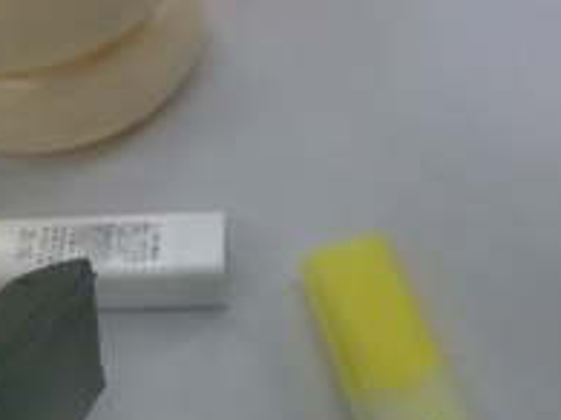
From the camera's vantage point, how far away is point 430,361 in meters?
0.153

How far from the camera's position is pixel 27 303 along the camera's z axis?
0.085m

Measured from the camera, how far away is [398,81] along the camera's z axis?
215mm

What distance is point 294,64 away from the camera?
220mm

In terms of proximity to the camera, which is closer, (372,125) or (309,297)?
(309,297)

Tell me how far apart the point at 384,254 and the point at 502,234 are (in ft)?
0.117

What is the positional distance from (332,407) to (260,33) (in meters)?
0.139

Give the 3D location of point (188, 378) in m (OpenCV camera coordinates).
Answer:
(-0.023, 0.042, 0.155)

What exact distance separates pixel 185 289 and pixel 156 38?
0.076 metres

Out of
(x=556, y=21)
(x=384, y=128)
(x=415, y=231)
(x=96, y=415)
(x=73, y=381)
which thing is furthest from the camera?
(x=556, y=21)

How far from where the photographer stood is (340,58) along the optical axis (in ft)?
0.726

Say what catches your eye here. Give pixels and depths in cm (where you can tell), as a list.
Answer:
- yellow highlighter (412, 409): 14.5 cm
- white tube (50, 260)

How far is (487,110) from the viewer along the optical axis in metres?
0.206

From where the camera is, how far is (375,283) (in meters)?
0.166

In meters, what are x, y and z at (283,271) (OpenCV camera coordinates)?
(0.001, 0.017, 0.172)

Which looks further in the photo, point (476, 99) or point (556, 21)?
point (556, 21)

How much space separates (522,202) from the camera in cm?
18.5

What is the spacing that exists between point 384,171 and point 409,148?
1.3 cm
